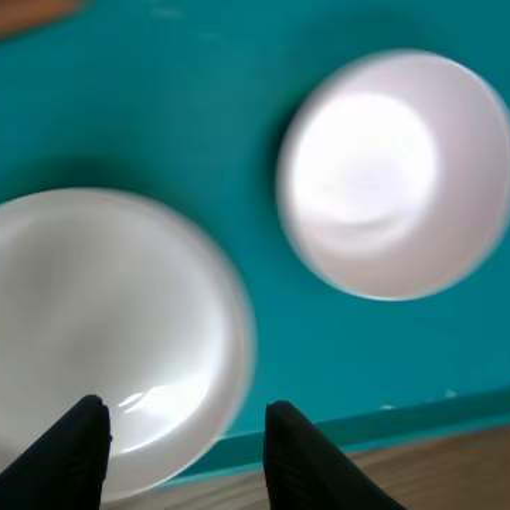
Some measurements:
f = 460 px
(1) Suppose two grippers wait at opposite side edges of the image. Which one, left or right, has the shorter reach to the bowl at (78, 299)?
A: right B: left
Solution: B
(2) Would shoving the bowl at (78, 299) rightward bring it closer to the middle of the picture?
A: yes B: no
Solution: A
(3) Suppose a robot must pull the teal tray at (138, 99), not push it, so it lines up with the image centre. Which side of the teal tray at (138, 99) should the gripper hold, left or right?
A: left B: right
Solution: B
